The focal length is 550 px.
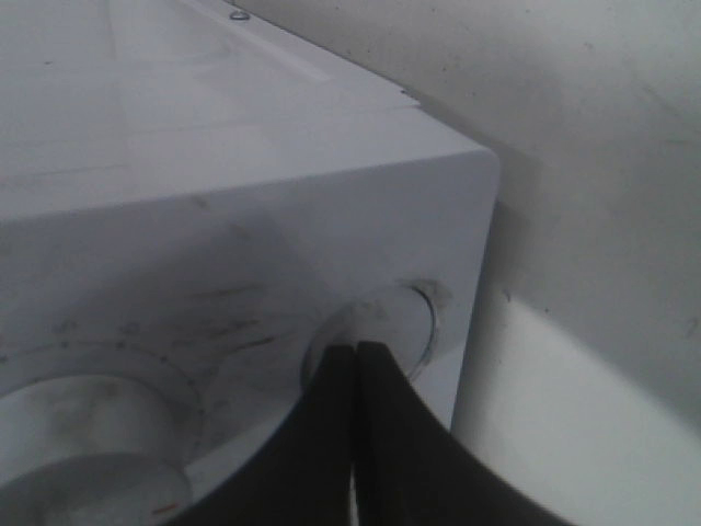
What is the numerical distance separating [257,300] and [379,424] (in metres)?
0.03

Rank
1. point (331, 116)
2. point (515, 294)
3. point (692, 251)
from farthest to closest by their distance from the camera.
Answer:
point (515, 294) > point (331, 116) > point (692, 251)

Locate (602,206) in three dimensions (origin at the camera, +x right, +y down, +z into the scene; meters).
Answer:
(0.054, -0.007, 0.117)

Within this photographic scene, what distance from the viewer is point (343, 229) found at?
104mm

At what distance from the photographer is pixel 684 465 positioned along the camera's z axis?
0.11 metres

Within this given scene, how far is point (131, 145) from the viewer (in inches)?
3.95

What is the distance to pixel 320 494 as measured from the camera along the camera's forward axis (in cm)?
6.5

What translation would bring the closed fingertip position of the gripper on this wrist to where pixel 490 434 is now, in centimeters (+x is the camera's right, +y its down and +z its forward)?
(4.2, 2.7, 4.7)

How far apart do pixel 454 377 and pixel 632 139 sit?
0.235ft

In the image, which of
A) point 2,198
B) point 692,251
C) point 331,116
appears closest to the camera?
point 2,198

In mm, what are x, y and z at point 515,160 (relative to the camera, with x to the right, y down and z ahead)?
(41, -20, 138)

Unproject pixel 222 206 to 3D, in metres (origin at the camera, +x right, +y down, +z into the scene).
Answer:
(-0.021, -0.006, 0.091)

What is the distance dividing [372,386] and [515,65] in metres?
0.09

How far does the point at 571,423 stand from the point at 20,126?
0.14 meters

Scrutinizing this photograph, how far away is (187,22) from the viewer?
209 millimetres

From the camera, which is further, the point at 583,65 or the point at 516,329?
the point at 516,329

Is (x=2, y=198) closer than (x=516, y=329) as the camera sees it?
Yes

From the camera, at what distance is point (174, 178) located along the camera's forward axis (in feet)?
0.30

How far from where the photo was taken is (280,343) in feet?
0.36

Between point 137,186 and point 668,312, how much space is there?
0.10 metres

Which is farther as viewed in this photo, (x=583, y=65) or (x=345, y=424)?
(x=583, y=65)

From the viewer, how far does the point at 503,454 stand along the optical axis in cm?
16.3

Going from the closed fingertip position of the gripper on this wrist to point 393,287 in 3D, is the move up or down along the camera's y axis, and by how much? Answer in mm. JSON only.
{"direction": "up", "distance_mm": 21}

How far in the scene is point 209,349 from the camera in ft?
0.33

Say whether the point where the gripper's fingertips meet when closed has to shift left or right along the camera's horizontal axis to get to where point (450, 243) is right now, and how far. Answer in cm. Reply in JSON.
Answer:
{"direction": "right", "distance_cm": 2.2}

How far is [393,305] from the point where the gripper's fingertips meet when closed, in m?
0.02

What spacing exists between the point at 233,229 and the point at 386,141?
0.125 ft
